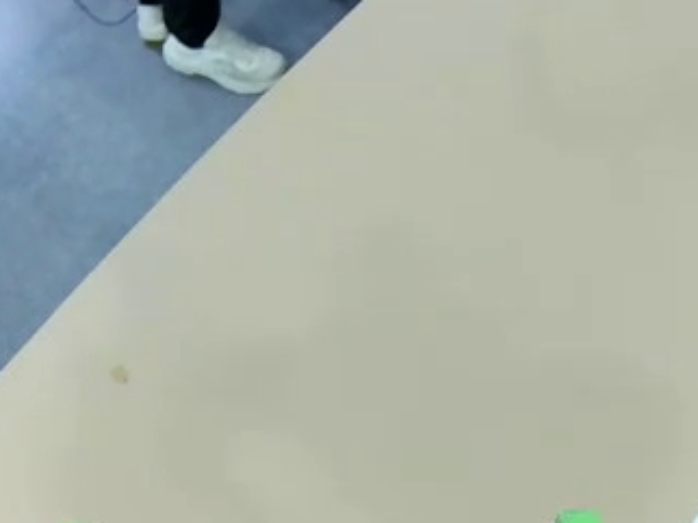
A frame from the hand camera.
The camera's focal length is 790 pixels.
- the beige table seen at (462,268) z-depth: 74.0 cm
- the point at (653,265) distance to camera: 72.2 cm
- the point at (111,152) vs the point at (484,439) depth delta: 120.4 cm
- Euclidean the point at (111,152)–the beige table seen at (462,268): 136.8 cm
- the point at (315,415) depth (from camera): 70.3 cm
- which nearer the point at (597,7) or the point at (172,487): the point at (172,487)
